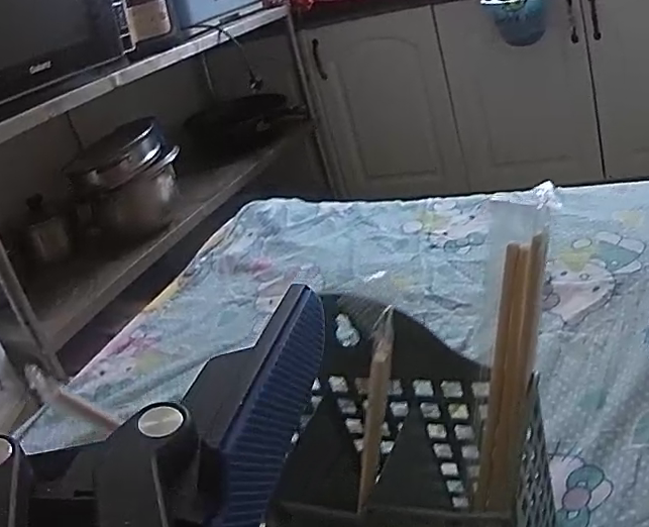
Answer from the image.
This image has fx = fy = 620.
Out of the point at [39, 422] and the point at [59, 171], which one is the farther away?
The point at [59, 171].

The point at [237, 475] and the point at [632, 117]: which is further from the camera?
The point at [632, 117] sits farther back.

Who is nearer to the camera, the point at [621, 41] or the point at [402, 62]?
Closer: the point at [621, 41]

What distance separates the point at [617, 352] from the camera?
It's roughly 0.41 metres from the lens.

